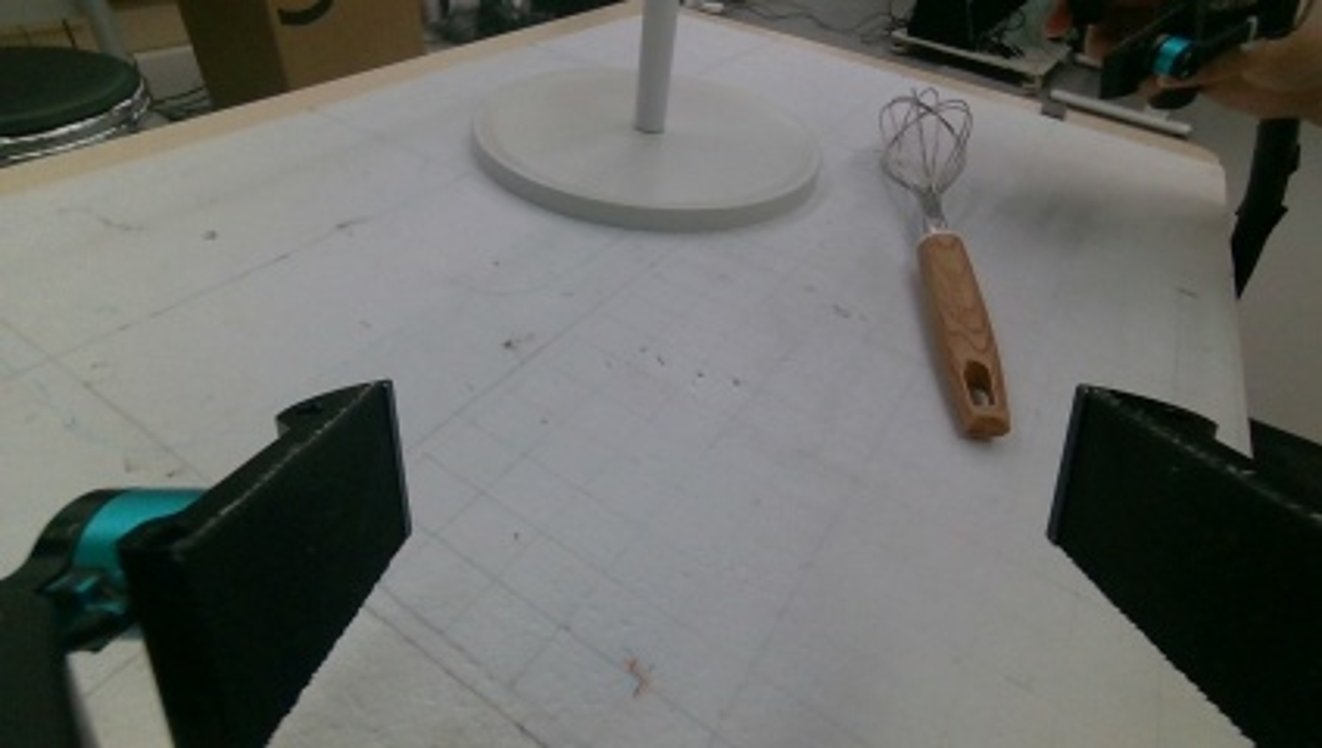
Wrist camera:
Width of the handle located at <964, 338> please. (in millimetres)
My estimate is 21 millimetres.
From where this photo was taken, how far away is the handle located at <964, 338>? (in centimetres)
27.6 centimetres or so.
